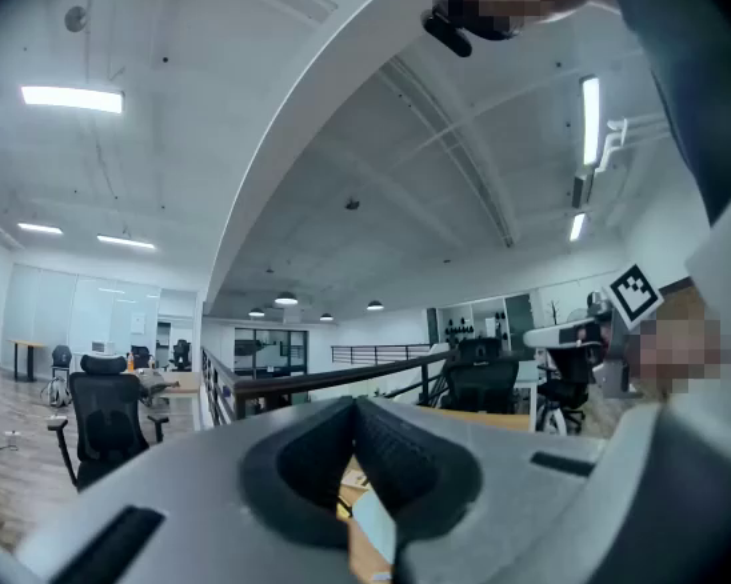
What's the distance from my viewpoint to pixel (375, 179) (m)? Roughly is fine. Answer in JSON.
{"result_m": 2.68}
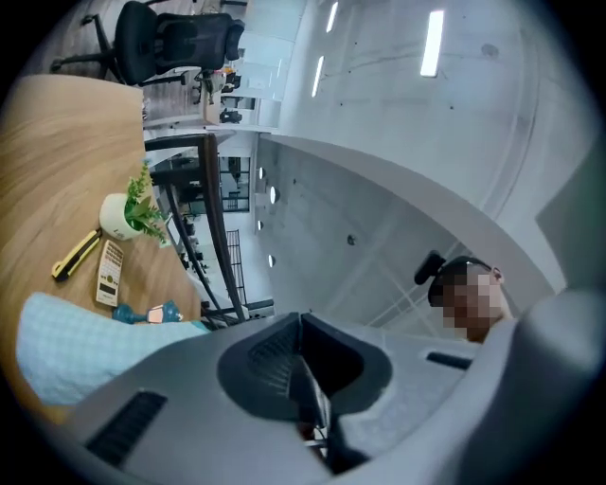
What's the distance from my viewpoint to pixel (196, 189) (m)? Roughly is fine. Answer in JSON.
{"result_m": 5.89}
